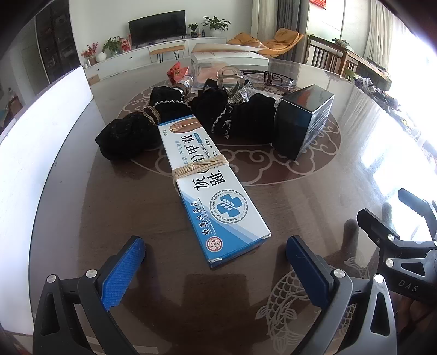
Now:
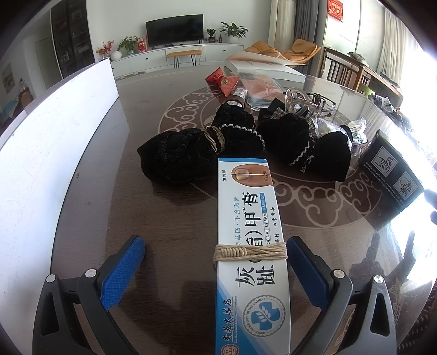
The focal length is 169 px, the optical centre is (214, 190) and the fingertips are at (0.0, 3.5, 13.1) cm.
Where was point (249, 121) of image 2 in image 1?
[177, 96]
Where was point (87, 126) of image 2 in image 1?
[64, 125]
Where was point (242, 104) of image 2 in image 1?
[183, 90]
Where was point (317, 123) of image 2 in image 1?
[247, 94]
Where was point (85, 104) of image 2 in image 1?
[61, 108]
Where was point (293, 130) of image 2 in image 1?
[209, 101]
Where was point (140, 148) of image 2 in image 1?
[97, 137]
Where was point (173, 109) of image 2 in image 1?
[131, 103]
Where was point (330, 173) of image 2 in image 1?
[256, 135]
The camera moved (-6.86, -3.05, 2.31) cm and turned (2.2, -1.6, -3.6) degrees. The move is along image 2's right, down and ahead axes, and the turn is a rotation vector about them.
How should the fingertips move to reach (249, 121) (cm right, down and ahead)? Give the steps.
In image 1: (177, 96)
Lens distortion: too large to triangulate
Estimated depth ~ 14.7 cm
Right of the camera ~ 3.3 cm
Down from the camera ~ -6.5 cm
Offset = (right, down, depth) - fingertips = (3.3, -6.5, 14.7) - (0.0, 3.5, 13.1) = (3.3, -10.0, 1.6) cm
Between the fingers? no
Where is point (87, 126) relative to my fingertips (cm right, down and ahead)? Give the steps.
In image 1: (64, 125)
Lens distortion: too large to triangulate
Estimated depth ~ 18.6 cm
Right of the camera ~ -19.0 cm
Down from the camera ~ -9.7 cm
Offset = (right, down, depth) - fingertips = (-19.0, -9.7, 18.6) - (0.0, 3.5, 13.1) = (-19.0, -13.2, 5.5) cm
Between the fingers? no
